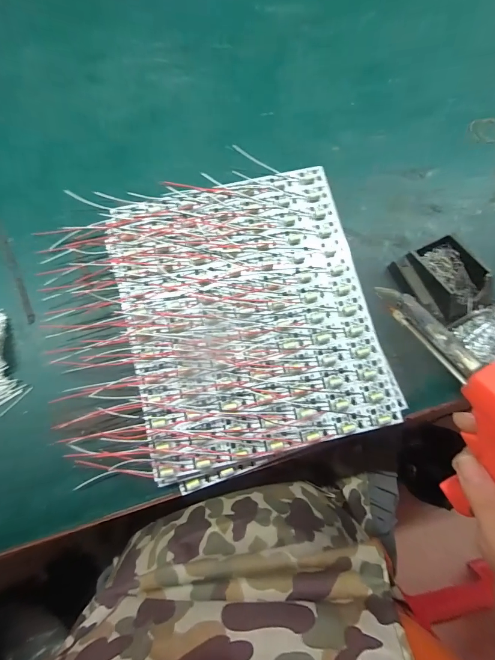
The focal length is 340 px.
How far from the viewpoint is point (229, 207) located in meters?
0.373

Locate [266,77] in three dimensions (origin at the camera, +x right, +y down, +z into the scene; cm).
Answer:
(2.5, -32.8, 43.7)

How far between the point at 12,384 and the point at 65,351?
65mm

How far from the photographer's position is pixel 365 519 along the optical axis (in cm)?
44.4

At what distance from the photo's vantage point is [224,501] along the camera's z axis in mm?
359

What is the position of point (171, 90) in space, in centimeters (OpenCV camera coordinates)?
(-9.4, -29.7, 41.8)

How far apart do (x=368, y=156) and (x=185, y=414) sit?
1.213 ft

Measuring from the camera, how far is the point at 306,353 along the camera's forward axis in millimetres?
341

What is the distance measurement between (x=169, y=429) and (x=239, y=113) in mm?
382

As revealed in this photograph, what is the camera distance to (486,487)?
9.39 inches

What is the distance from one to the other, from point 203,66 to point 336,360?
0.396 metres

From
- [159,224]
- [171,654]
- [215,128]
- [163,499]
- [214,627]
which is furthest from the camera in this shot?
[215,128]

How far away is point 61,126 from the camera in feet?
1.398

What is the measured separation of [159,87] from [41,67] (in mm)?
191

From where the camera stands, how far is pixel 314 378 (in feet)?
1.100

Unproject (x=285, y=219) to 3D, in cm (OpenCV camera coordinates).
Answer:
(4.2, -12.3, 37.4)

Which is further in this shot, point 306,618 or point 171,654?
point 306,618

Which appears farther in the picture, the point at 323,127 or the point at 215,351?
the point at 323,127

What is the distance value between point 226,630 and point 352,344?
0.253 meters

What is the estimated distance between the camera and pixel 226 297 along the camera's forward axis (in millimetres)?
351

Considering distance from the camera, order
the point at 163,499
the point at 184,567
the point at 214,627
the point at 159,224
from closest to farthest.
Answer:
1. the point at 214,627
2. the point at 184,567
3. the point at 163,499
4. the point at 159,224

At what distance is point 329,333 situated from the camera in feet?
1.130
